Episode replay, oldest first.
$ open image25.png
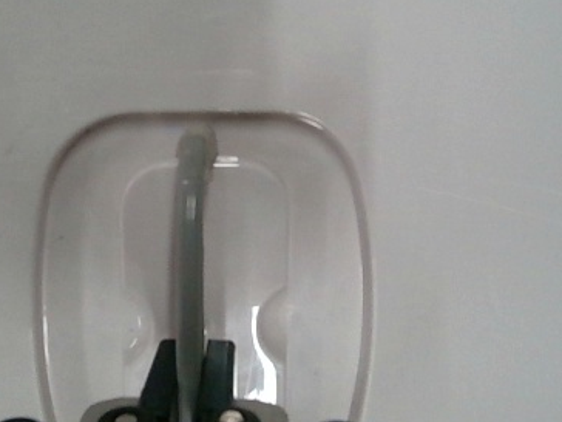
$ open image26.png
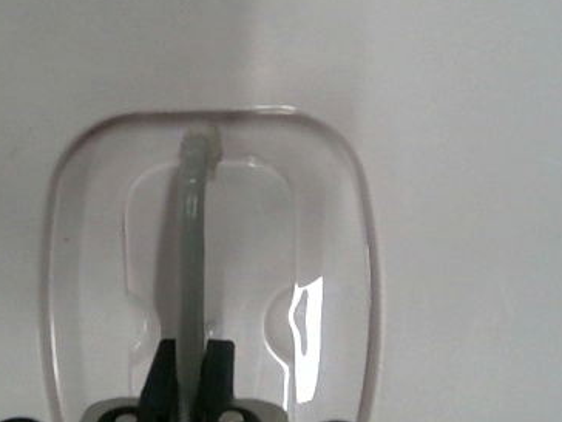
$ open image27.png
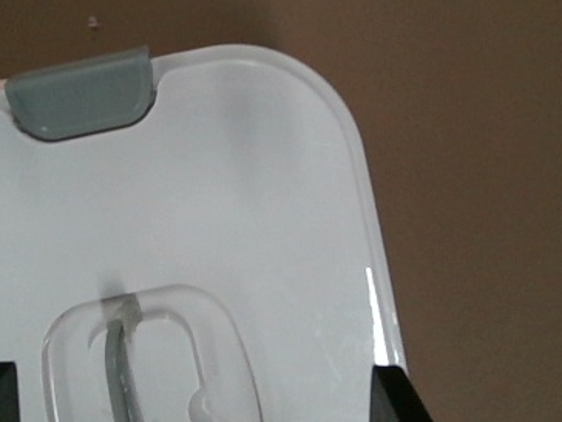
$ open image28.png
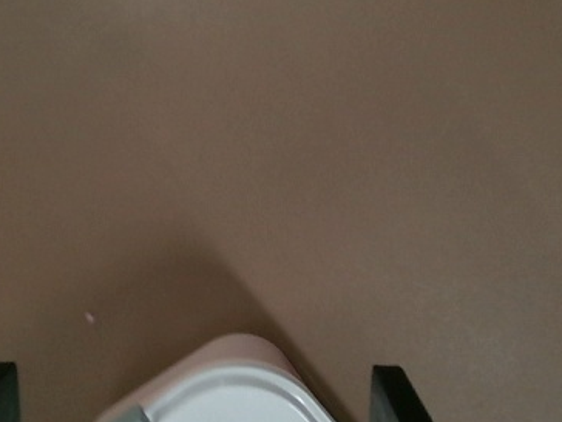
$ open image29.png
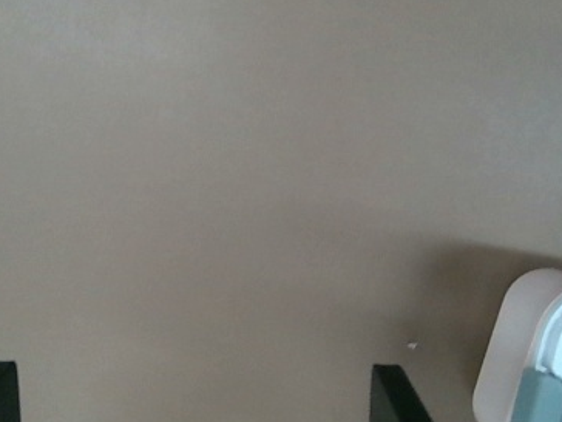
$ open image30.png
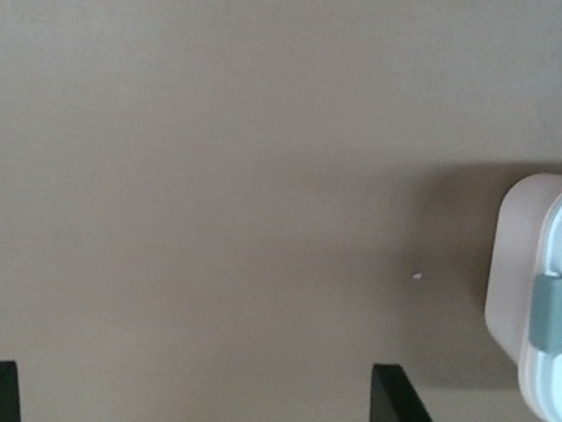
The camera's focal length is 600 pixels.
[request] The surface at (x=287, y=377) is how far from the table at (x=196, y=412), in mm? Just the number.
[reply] 109
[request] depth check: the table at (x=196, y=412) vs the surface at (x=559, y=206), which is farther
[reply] table at (x=196, y=412)
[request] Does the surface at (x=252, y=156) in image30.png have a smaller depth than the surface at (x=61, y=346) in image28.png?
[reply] no
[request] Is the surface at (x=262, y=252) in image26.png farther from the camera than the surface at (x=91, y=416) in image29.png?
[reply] no
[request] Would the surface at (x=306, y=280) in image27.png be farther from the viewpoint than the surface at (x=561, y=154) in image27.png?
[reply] no
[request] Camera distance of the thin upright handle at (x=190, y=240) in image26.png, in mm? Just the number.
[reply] 152
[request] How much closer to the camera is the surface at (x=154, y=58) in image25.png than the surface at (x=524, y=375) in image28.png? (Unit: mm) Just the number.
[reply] 393
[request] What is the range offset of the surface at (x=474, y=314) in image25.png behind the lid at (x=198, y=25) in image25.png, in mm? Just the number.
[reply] 26
